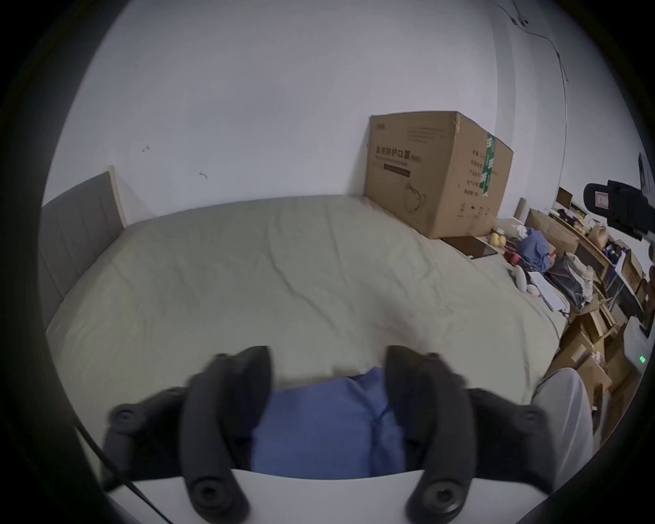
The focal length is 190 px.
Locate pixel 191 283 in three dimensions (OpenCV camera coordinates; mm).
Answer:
(-327, 51, 389)

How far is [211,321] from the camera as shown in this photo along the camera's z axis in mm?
312

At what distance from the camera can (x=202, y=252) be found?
0.499 m

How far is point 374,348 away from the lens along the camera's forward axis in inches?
11.69

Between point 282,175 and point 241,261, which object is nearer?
point 241,261

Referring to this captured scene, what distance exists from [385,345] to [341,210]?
26.18 inches

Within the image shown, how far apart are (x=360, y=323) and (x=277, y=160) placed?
91.0 centimetres

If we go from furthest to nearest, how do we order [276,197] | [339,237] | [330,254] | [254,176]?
1. [276,197]
2. [254,176]
3. [339,237]
4. [330,254]

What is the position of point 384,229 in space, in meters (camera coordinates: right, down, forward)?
(0.214, -0.128, 0.710)

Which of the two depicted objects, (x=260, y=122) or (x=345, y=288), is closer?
(x=345, y=288)

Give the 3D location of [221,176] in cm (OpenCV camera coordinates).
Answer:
(-54.9, -44.5, 84.0)

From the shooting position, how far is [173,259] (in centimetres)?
46.4

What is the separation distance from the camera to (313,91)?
732 mm

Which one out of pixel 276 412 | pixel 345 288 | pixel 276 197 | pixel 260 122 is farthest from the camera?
pixel 276 197

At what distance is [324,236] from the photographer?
0.615 metres

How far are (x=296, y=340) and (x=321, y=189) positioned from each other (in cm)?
94.2

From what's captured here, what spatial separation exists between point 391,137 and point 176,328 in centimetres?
106.7

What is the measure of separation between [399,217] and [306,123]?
2.211ft

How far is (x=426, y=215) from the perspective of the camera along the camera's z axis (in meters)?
0.684

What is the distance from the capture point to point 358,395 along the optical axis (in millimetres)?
217

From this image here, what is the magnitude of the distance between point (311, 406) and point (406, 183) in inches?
33.70

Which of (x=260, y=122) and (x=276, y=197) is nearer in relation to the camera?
(x=260, y=122)

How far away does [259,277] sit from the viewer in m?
0.430
